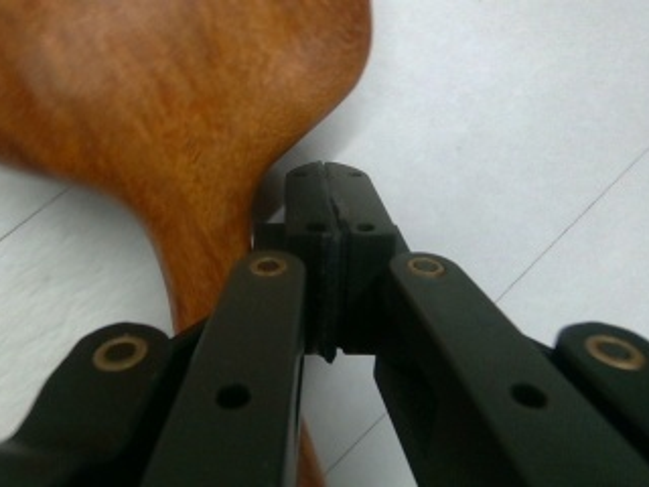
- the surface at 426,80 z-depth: 122 mm
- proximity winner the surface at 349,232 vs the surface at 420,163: the surface at 349,232
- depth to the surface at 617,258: 134 mm
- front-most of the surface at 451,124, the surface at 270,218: the surface at 270,218
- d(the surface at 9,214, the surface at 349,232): 79 mm
